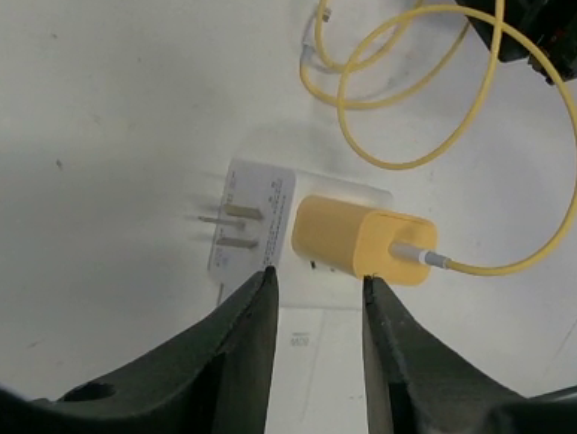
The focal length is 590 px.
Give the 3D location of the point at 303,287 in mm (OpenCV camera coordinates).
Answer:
(7, 31, 257)

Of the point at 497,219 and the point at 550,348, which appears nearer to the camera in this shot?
the point at 497,219

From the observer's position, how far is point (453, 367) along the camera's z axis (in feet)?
0.281

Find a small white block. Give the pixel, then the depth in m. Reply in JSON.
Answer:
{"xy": [248, 231], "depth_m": 0.268}

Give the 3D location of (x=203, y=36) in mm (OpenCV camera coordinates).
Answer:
(-39, -83, 272)

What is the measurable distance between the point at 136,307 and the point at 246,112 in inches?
4.22

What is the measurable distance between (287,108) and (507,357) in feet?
0.964

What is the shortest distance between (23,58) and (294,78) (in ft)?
0.414

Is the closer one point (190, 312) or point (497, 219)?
point (190, 312)

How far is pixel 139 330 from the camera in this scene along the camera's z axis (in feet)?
0.929

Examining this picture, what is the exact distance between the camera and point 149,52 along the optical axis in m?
0.261

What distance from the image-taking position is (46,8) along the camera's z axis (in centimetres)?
23.6

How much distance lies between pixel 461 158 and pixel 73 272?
0.251m

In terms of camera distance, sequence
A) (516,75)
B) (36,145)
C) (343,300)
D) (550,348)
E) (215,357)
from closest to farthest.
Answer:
(215,357) → (36,145) → (343,300) → (516,75) → (550,348)

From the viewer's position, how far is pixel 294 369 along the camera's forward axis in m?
0.340

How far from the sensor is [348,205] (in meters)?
0.228

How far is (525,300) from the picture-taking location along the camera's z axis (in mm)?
461

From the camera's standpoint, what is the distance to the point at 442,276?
1.303 ft

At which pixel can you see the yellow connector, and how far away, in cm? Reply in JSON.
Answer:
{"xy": [360, 243], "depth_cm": 21.5}
